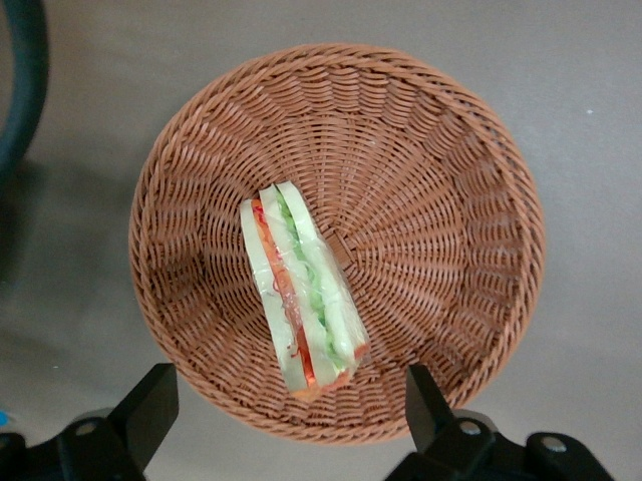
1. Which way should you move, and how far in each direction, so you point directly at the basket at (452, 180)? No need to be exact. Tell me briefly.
11 cm right and 8 cm up.
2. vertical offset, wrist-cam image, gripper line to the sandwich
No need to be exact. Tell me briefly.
1 cm up.
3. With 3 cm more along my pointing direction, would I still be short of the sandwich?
yes
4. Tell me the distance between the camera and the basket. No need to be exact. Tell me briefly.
Around 30 cm.
